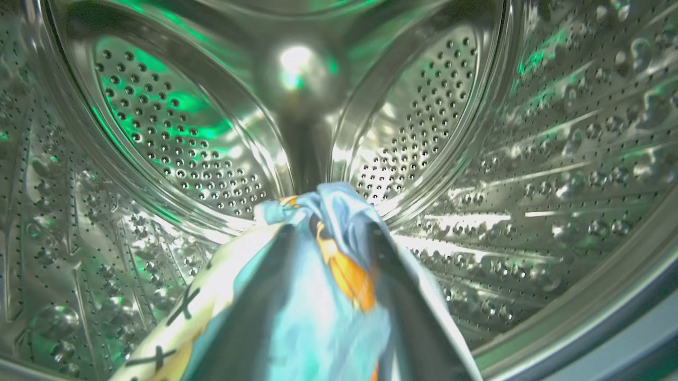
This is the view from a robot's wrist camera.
Operator: What depth does the camera see the spot at (352, 163) at?
Robot: 0.333 m.
Operator: Estimate how far the spot at (175, 234) lies from the spot at (105, 159) in the physical scene.
Robot: 0.114 m.
Operator: How much distance separates the camera from the spot at (175, 234)?
Robot: 0.322 m.
Operator: Give the depth of the spot at (513, 121) relative to the camera.
Robot: 0.292 m.
Operator: Looking at this photo, what's the depth of the spot at (494, 113)?
Robot: 0.319 m.
Operator: Determine whether the spot at (529, 144) or the spot at (458, 218) is closer to the camera.
Robot: The spot at (529, 144).
